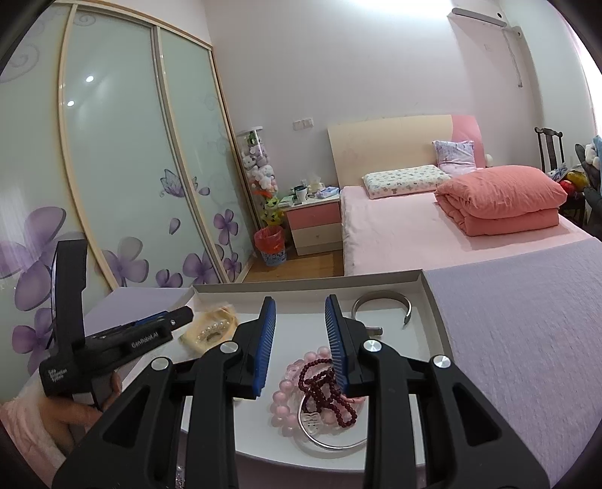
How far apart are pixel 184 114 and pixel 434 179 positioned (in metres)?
1.84

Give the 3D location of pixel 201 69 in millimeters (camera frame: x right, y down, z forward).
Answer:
(-888, -1550, 1483)

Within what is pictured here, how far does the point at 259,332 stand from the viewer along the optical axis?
0.09m

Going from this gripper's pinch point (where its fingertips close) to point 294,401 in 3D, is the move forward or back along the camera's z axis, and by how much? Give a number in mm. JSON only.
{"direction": "forward", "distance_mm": 31}

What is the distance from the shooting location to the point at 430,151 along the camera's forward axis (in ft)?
5.56

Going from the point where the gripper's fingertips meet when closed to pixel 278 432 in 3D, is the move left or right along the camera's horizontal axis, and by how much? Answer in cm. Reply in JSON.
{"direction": "left", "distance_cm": 1.9}

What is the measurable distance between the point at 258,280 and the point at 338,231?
75.8 centimetres

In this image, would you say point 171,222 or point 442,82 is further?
point 442,82

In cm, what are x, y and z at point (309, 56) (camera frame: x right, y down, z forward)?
(7.7, -167.7, 157.8)

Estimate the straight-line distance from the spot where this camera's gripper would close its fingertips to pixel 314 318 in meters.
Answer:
0.14

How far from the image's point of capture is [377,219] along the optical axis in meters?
1.25

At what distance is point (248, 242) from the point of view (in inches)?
82.76

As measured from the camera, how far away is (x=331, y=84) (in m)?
1.67

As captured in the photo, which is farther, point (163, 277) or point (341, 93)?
point (341, 93)

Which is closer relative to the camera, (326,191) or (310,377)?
(310,377)

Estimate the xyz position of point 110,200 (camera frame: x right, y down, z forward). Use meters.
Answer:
(-0.881, -0.201, 0.791)

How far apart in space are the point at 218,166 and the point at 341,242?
1197 millimetres

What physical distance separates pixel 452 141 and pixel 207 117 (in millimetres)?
2132

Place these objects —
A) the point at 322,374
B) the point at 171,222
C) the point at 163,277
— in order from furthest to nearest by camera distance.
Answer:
the point at 171,222 → the point at 163,277 → the point at 322,374

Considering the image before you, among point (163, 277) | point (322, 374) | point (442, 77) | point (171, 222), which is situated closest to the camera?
point (322, 374)

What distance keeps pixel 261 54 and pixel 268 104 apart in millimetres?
549

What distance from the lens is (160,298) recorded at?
383 millimetres

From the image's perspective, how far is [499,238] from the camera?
76.3 cm

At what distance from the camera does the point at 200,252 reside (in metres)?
1.45

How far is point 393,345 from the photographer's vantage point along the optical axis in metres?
0.20

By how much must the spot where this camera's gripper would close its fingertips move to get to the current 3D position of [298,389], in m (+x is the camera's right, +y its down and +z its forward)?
(-0.003, 0.087, 0.042)

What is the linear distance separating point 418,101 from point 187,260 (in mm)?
2231
